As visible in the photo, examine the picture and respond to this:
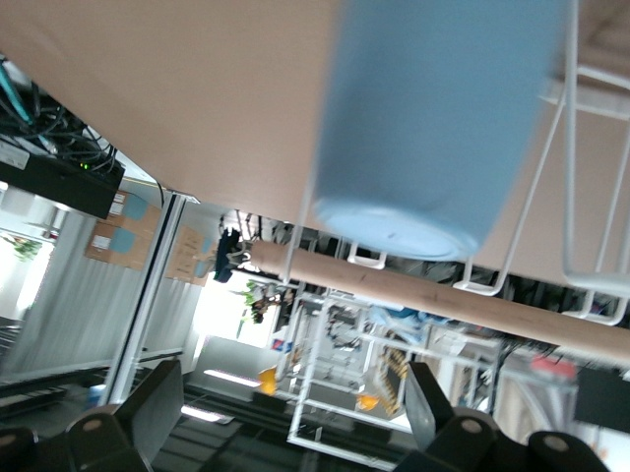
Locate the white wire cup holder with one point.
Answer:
[570, 197]

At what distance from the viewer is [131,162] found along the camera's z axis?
0.782m

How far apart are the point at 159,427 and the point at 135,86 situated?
0.410 m

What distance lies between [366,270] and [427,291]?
2.8cm

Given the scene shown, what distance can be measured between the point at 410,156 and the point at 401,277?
0.084m

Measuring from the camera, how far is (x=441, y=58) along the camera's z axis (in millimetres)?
97

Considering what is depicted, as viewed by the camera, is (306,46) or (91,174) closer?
(306,46)

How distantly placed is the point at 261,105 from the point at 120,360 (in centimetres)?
68.7

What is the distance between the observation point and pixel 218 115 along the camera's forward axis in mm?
445

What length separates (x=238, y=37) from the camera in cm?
30.1

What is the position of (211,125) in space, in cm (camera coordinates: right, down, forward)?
(-13.4, -14.4, 47.7)

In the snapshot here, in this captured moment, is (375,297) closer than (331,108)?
No

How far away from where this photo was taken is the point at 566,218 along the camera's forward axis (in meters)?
0.151

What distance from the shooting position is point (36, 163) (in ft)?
2.243

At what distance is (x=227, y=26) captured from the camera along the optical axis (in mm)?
291

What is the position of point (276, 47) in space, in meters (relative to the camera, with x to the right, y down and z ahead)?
(-0.033, -0.153, 0.301)

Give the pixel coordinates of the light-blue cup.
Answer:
(433,118)

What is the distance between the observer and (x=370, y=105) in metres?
0.103

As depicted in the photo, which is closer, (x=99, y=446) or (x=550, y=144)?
(x=99, y=446)
